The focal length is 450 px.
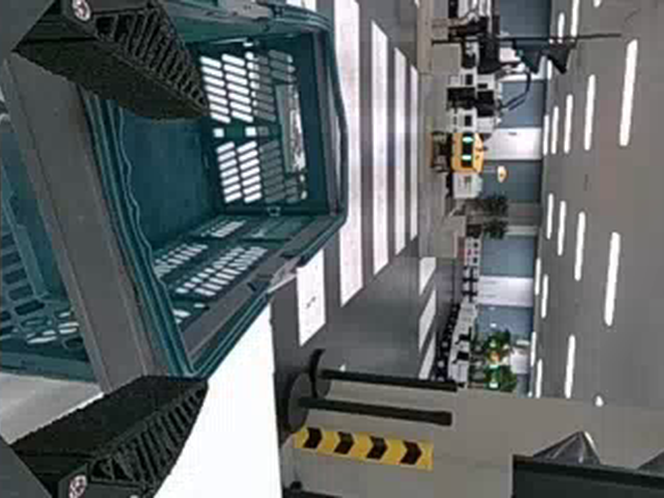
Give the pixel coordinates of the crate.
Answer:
[158, 167]

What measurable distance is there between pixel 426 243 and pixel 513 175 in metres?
6.81

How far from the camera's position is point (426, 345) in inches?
299.09

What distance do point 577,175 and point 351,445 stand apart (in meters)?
7.66

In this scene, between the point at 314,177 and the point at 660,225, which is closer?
the point at 314,177

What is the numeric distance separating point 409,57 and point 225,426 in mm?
5469

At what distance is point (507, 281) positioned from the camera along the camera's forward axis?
482.46 inches

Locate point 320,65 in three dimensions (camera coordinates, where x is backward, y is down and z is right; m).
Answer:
(-0.431, -0.176, -0.010)

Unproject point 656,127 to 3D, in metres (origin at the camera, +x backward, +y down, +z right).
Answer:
(-4.312, -1.262, 3.362)

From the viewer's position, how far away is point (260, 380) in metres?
0.65

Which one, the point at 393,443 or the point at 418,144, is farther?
the point at 418,144

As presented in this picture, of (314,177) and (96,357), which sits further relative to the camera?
(314,177)

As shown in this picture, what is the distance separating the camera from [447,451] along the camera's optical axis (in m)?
2.37

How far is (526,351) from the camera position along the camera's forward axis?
12.12 m

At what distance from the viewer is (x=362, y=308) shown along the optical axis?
386.1 cm

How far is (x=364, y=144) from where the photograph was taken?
367.9cm

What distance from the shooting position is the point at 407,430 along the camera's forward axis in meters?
2.57

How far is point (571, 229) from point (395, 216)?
550.6 cm
